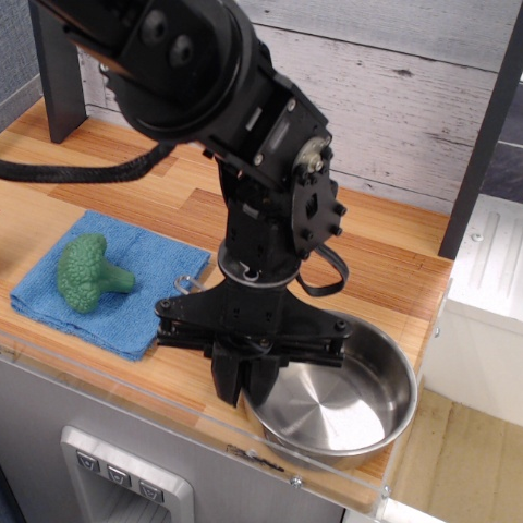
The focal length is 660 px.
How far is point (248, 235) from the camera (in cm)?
29.8
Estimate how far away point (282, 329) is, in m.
0.342
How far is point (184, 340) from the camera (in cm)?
36.1
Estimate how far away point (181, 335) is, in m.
0.362
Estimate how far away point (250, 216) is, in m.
0.291
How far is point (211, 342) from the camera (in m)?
0.359
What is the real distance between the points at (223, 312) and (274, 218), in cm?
8.2
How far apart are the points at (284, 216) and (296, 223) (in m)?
0.010
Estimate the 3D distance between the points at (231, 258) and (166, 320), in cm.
6.2
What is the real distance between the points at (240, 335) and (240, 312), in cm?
1.6
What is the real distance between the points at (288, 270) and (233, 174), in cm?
5.2
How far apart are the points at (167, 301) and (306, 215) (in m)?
0.106
